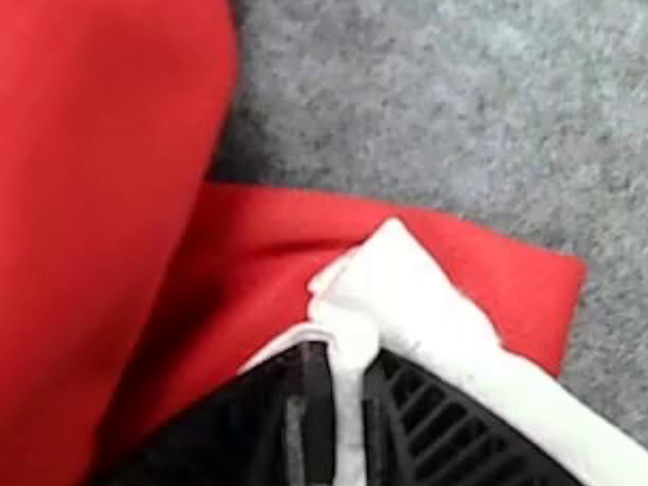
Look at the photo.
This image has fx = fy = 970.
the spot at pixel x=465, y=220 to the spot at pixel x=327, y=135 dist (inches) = 0.8
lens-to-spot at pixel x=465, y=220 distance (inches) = 4.6
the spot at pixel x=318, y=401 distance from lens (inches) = 4.6
